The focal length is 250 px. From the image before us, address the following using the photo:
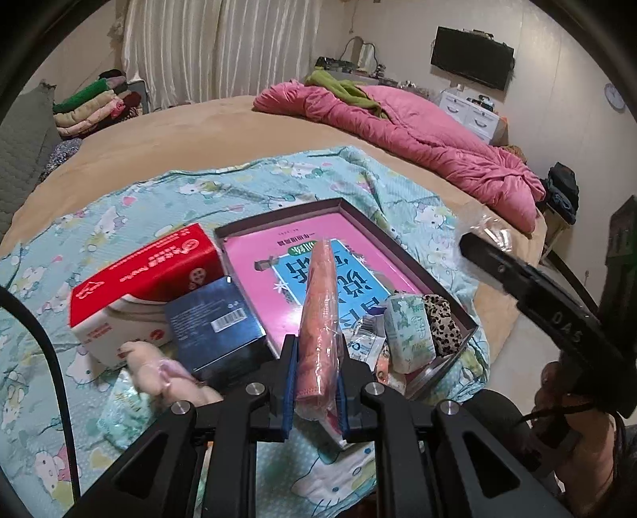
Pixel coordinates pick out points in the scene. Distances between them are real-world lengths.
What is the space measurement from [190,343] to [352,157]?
59.3 centimetres

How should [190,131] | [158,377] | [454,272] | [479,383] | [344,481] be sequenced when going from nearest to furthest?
[158,377] → [344,481] → [479,383] → [454,272] → [190,131]

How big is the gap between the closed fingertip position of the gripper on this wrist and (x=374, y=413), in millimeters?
64

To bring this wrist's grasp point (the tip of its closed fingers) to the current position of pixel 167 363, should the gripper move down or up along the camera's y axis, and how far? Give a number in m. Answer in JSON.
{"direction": "down", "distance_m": 0.027}

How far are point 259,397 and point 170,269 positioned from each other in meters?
0.172

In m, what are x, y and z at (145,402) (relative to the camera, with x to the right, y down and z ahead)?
(-0.153, 0.111, 0.159)

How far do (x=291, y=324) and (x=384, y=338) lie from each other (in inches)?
4.00

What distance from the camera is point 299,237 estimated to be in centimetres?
35.8

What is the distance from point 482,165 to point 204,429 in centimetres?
92.7

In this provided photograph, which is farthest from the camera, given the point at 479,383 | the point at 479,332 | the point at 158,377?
the point at 479,332

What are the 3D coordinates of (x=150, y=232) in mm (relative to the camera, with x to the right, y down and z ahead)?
(-282, -79, 342)

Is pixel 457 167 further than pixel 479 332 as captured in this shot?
Yes

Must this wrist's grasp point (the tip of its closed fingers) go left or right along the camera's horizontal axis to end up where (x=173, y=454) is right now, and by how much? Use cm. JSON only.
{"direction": "left", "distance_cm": 3.8}

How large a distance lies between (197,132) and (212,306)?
0.807 metres

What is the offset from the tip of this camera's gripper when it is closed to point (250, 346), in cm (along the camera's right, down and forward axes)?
(-5.2, 2.0, 5.6)

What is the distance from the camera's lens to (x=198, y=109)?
998 mm

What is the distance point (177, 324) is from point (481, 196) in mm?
785

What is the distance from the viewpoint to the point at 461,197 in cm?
57.6

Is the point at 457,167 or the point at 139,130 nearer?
the point at 457,167

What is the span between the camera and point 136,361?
0.158 metres

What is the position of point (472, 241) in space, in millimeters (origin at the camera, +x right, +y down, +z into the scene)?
(105, -25, 139)

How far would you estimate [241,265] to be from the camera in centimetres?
30.4

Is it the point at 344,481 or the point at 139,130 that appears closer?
the point at 344,481

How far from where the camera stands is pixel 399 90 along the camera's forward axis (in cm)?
89.2

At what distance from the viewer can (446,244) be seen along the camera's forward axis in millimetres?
404

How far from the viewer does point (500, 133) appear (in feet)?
4.154

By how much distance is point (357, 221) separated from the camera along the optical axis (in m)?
0.389
